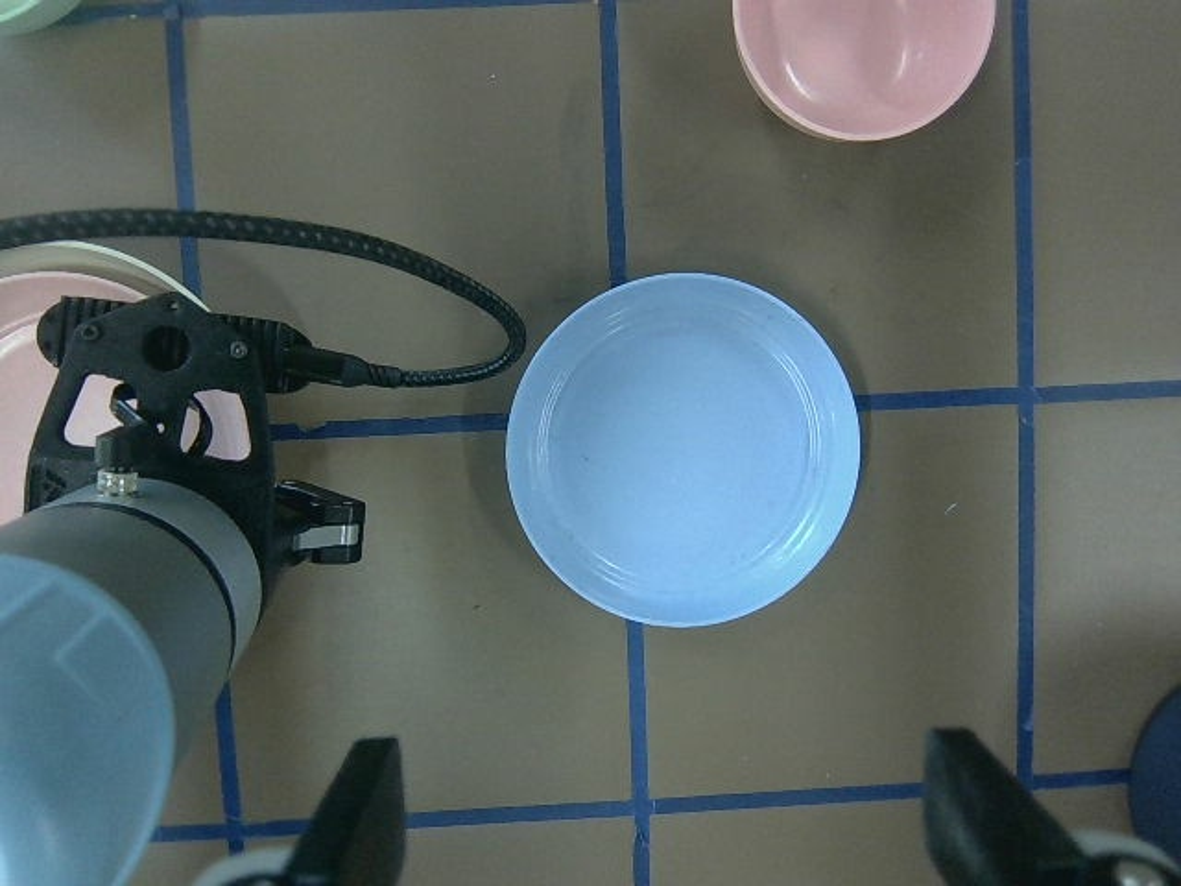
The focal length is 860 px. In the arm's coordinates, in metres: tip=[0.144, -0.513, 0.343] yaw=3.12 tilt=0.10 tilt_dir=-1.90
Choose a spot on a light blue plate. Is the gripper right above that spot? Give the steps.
Light blue plate: pixel (687, 438)
Going straight down, the gripper lands at: (600, 532)
Error right in the image ≈ 0.052 m
Error up in the image ≈ 0.054 m
Image right, in the arm's axes = (cos(yaw), sin(yaw)) = (cos(3.12), sin(3.12)) = (-1.000, 0.022)
Image up, in the arm's axes = (-sin(yaw), cos(yaw)) = (-0.022, -1.000)
Move = error right * image right + error up * image up = 0.052 * (-1.000, 0.022) + 0.054 * (-0.022, -1.000) = (-0.053, -0.053) m
Goal = tip + move = (0.144, -0.513) + (-0.053, -0.053) = (0.091, -0.566) m
Distance to move = sqrt((-0.053)^2 + (-0.053)^2) = 0.075 m
Lined up (within 0.02 m)? 0.075 >= 0.02, so no
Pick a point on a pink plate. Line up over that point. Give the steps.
Pink plate: pixel (851, 69)
Going straight down, the gripper lands at: (600, 532)
Error right in the image ≈ 0.147 m
Error up in the image ≈ 0.260 m
Image right, in the arm's axes = (cos(yaw), sin(yaw)) = (cos(3.12), sin(3.12)) = (-1.000, 0.022)
Image up, in the arm's axes = (-sin(yaw), cos(yaw)) = (-0.022, -1.000)
Move = error right * image right + error up * image up = 0.147 * (-1.000, 0.022) + 0.260 * (-0.022, -1.000) = (-0.153, -0.257) m
Goal = tip + move = (0.144, -0.513) + (-0.153, -0.257) = (-0.009, -0.770) m
Distance to move = sqrt((-0.153)^2 + (-0.257)^2) = 0.299 m
Lined up before moving (within 0.02 m)? 0.299 >= 0.02, so no
